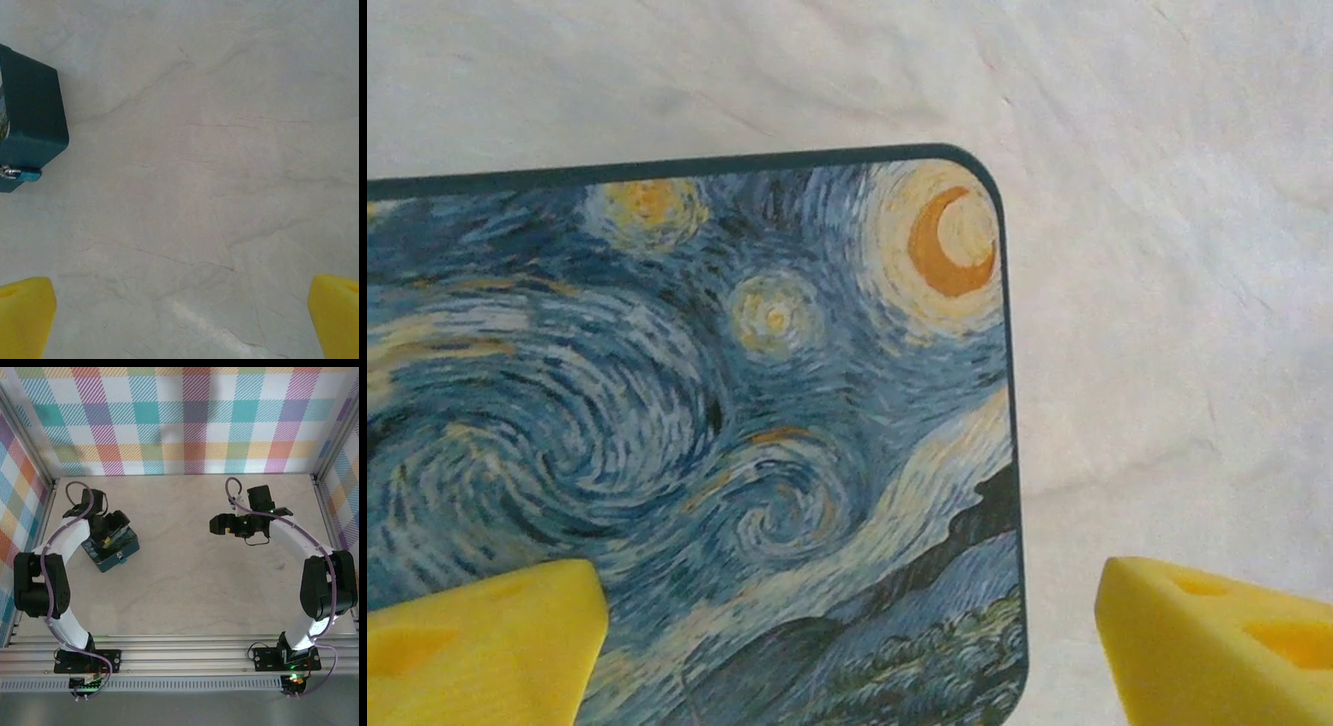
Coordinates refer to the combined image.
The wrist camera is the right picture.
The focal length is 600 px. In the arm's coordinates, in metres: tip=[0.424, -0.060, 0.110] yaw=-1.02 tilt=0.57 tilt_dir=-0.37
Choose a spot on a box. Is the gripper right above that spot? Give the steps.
Box: at (701, 394)
Where the gripper would land: (810, 555)
Error right in the picture ≈ -0.018 m
Error up in the picture ≈ 0.031 m
Picture right, in the arm's axes = (cos(yaw), sin(yaw)) = (cos(-1.02), sin(-1.02)) = (0.523, -0.852)
Picture up, in the arm's axes = (-sin(yaw), cos(yaw)) = (0.852, 0.523)
Move = error right · picture right + error up · picture up = -0.018 · (0.523, -0.852) + 0.031 · (0.852, 0.523) = (0.017, 0.032) m
Goal = tip + move = (0.424, -0.060) + (0.017, 0.032) = (0.441, -0.028) m
Distance to move = √(0.017² + 0.032²) = 0.036 m
Lined up (within 0.02 m)? 0.036 ≥ 0.02, so no
